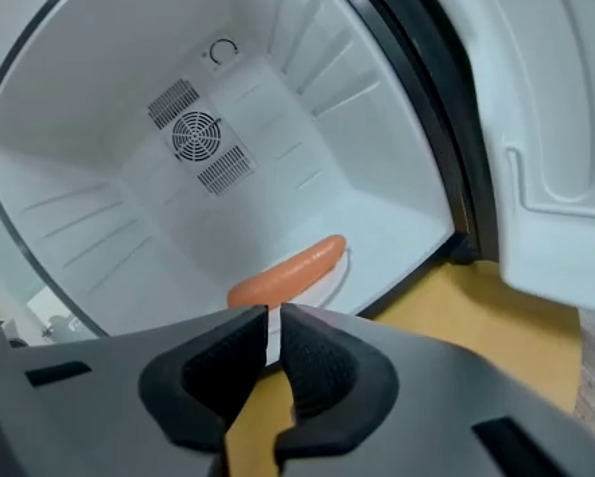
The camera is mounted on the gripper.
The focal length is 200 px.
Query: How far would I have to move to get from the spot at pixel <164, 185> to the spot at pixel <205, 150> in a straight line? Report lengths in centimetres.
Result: 9.5
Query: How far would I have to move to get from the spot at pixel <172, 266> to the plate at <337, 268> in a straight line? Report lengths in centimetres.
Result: 27.2
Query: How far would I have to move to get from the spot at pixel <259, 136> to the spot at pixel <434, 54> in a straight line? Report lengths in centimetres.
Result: 27.5
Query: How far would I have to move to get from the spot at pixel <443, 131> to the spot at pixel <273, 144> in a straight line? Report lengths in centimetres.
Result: 25.4
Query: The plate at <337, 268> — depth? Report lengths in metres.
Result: 0.257
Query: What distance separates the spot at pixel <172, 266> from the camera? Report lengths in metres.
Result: 0.319
